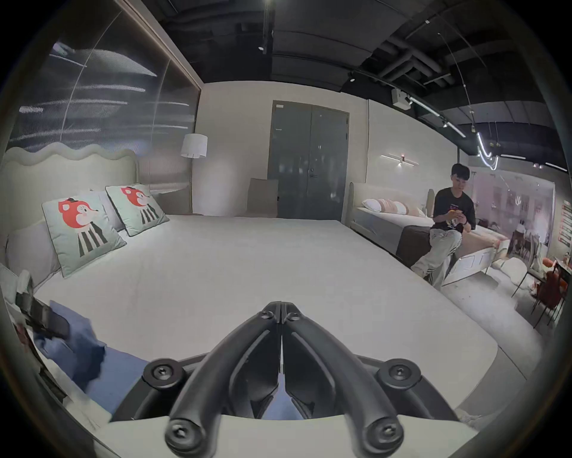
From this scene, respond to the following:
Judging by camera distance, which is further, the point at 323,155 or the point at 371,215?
the point at 323,155

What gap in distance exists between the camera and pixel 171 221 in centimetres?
110.9

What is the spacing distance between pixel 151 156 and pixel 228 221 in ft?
4.530

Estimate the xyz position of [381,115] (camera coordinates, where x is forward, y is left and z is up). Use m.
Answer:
(2.610, -1.974, 2.353)

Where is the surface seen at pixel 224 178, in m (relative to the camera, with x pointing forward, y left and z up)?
(2.702, 1.057, 0.889)

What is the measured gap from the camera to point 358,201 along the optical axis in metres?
2.828

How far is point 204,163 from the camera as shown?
2588mm

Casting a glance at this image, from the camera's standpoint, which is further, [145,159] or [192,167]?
[192,167]

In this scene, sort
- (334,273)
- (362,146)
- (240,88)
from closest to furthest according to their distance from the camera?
(334,273)
(240,88)
(362,146)

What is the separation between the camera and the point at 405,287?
490 mm

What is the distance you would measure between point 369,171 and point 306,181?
1310 millimetres

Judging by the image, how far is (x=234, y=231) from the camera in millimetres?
987

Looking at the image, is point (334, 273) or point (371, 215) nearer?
point (334, 273)

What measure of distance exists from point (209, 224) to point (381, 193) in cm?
299.2

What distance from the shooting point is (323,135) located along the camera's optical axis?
268.6 cm

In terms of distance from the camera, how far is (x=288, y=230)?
109.3 centimetres

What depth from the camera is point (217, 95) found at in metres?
2.272

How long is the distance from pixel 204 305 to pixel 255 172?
8.754 feet

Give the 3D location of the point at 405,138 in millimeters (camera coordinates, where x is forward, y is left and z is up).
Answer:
(2769, -2648, 2027)

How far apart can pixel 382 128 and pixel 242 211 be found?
324.8 centimetres

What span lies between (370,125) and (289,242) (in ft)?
10.603

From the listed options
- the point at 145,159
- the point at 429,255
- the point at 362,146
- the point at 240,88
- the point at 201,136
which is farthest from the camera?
the point at 362,146

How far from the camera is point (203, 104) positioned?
2287mm
